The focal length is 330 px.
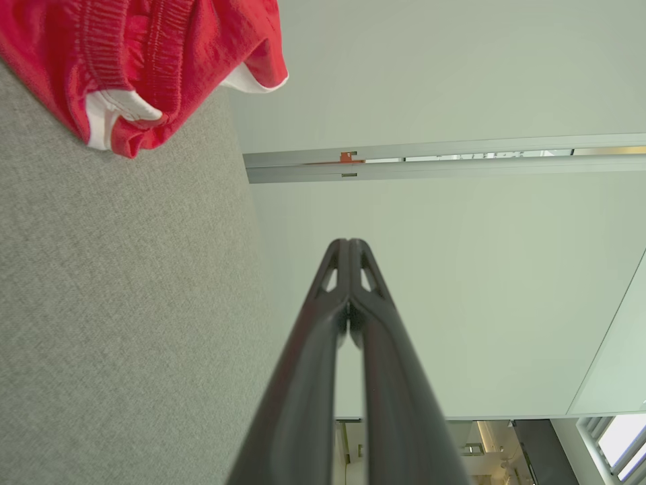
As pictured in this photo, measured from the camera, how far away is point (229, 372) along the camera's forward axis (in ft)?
1.109

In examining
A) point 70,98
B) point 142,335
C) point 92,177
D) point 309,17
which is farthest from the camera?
point 309,17

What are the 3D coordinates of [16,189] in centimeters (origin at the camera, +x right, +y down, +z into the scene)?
(-13.3, -2.3, 14.3)

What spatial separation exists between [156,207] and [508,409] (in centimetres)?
131.6

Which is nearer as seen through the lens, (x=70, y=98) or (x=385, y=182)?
(x=70, y=98)

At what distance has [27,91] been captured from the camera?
5.78 inches

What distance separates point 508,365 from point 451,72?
882 millimetres

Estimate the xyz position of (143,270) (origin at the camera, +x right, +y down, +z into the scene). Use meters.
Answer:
(-0.116, 0.018, 0.219)

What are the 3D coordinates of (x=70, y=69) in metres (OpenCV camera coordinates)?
(-0.113, -0.078, 0.145)

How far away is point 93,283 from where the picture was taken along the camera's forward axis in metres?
0.182

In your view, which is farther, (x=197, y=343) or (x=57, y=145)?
(x=197, y=343)

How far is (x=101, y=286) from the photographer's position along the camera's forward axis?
18.8 centimetres

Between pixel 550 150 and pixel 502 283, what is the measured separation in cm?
35.6

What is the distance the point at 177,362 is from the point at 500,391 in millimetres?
1155

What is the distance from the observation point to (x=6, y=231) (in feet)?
0.458

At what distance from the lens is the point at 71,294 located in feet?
0.555

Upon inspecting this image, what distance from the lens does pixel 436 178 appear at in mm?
729

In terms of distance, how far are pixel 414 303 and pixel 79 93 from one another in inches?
34.76

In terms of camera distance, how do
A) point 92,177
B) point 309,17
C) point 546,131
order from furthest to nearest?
point 546,131, point 309,17, point 92,177

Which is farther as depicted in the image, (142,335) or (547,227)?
(547,227)

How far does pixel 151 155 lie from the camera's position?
0.748 ft

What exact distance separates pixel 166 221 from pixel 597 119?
32.17 inches

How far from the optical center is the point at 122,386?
0.202 m
